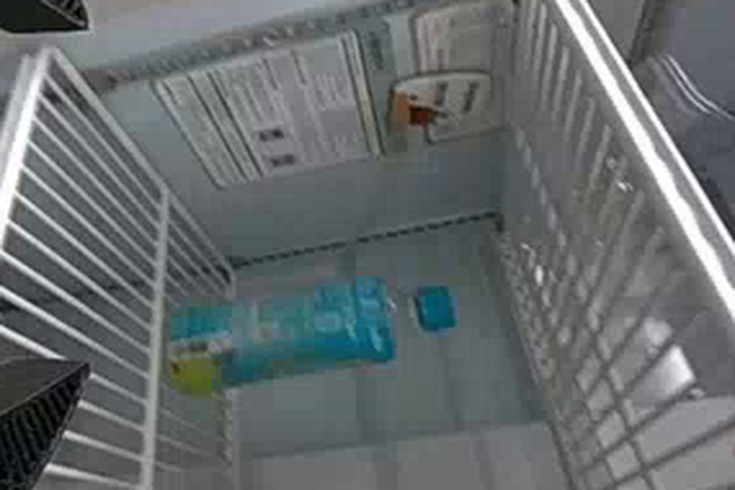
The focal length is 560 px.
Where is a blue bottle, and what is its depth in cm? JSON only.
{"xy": [292, 333], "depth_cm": 38.0}
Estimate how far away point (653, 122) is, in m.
0.21
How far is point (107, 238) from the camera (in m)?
0.36
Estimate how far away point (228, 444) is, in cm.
48.9
